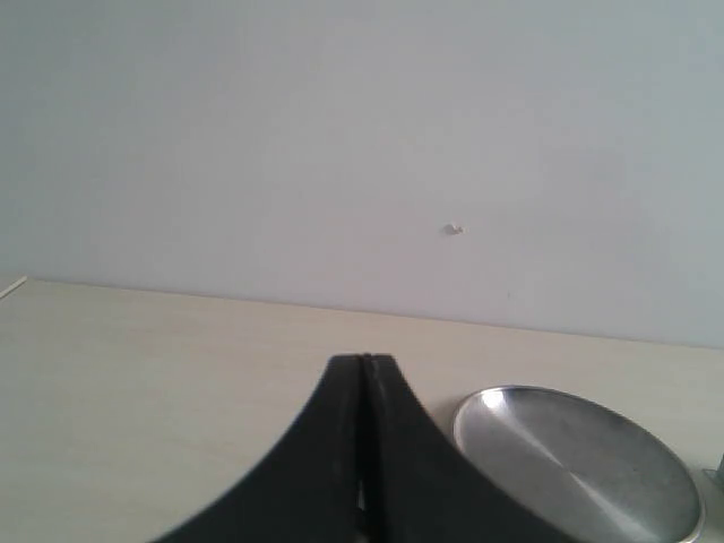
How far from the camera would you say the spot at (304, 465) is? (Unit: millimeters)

Close to 75 mm.

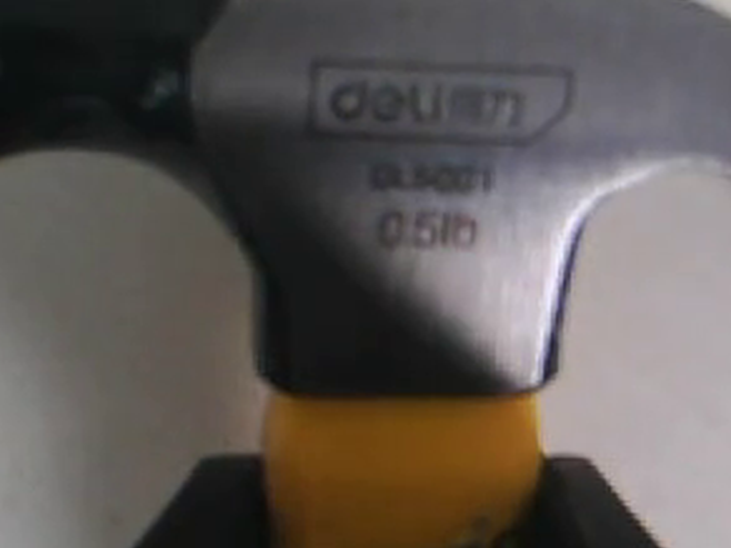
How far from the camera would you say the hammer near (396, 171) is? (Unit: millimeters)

Close to 86 mm.

